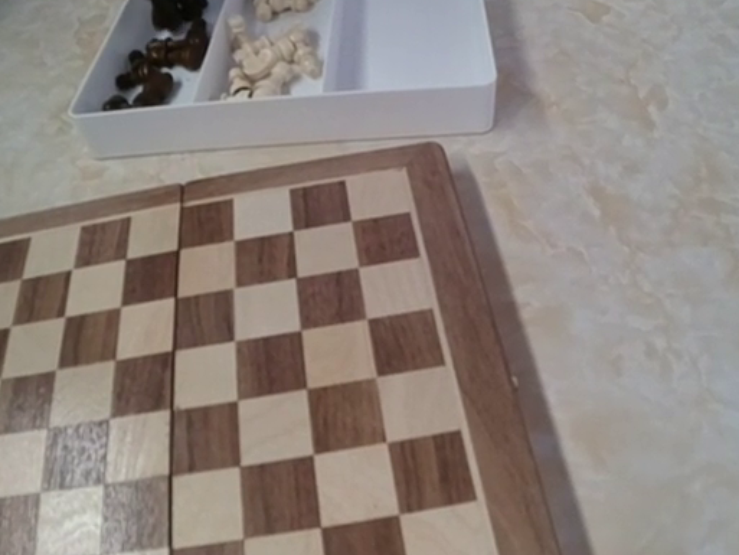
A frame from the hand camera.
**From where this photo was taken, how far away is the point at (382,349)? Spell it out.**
Thirty-two centimetres

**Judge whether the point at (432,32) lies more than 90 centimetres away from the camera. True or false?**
False

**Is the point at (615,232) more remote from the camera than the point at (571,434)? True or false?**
True

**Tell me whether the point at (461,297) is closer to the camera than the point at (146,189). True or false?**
True

